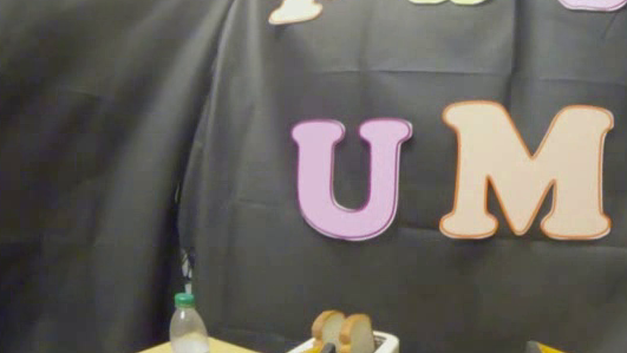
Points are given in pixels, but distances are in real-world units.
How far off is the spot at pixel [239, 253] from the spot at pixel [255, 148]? Around 30.7 centimetres, point to point.
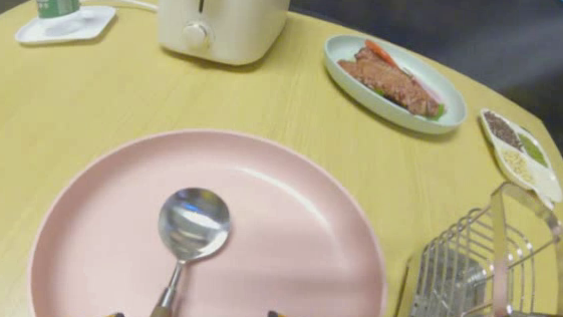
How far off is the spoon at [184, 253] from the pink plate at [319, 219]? Around 9.6 centimetres, point to point.
